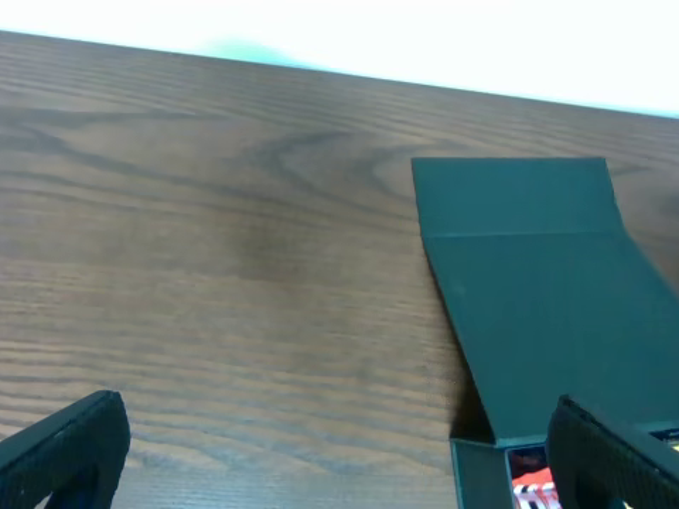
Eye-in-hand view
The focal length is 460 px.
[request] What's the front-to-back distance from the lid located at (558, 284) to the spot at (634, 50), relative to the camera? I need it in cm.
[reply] About 9.6 cm.
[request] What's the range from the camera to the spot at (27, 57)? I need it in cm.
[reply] Roughly 40.1 cm.
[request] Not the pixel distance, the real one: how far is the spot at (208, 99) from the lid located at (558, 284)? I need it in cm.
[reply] About 34.2 cm, straight-line.
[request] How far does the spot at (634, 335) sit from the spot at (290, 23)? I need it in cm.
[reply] Straight line: 40.1 cm.
